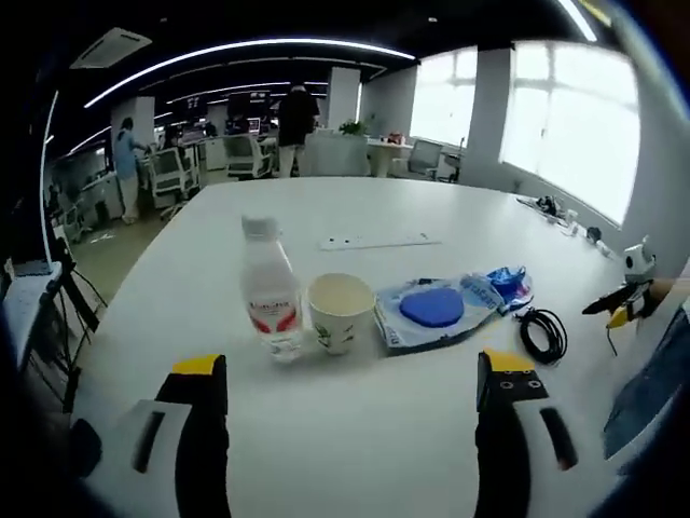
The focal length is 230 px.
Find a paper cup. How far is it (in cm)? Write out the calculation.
Position in the image: (341, 299)
Opposite edges: (337, 273), (349, 347)
Apparent size = sqrt((349 - 337)^2 + (347 - 273)^2) = 75 px
Real size ≈ 8.7 cm
Depth = focal length * real size / apparent size = 230 * 8.7 / 75 = 26.7 cm
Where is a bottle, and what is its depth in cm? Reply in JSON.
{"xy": [270, 281], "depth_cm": 17.5}
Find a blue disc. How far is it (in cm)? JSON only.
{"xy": [435, 308], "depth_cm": 31.4}
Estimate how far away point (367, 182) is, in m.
0.921
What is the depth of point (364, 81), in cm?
514.8
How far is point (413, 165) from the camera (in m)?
2.835
